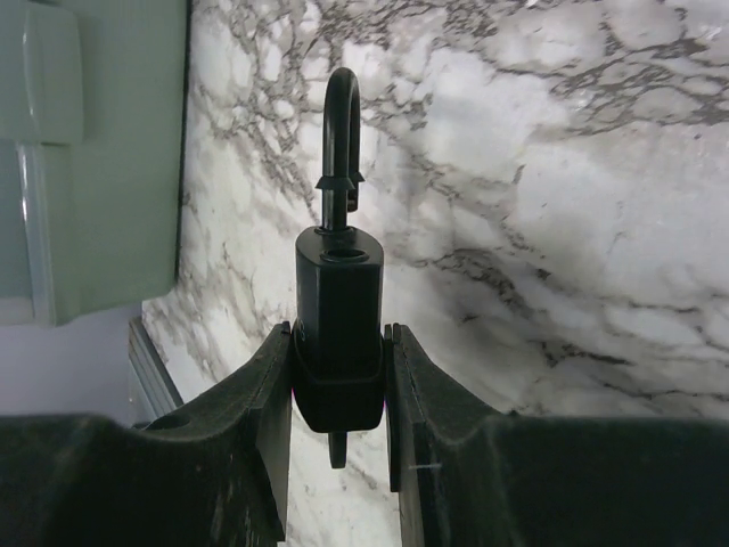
<question>Checking: how far is the spot at 684,411 from my camera right now?</question>
<answer>Around 12.0 cm</answer>
<question>What's the distance from my viewpoint to the shackle at 342,125?</question>
<answer>Around 13.6 cm</answer>
<question>i need the depth for the spot at 344,21</question>
<answer>Around 21.2 cm</answer>
<question>Is the spot at 279,295 more distant from the camera than 50 cm? Answer yes or no.</question>
<answer>No</answer>
<question>Is it the case that the spot at 271,214 is closer to the camera than the spot at 19,365? Answer yes or no.</question>
<answer>Yes</answer>
<question>Length of the straight line joining the spot at 279,295 and the shackle at 342,125?</question>
<answer>Around 17.3 cm</answer>
<question>distance from camera to the spot at 345,33?</question>
<answer>Around 21.3 cm</answer>
<question>What's the length of the vector from the spot at 344,21 to the spot at 271,214?</question>
<answer>Around 12.3 cm</answer>
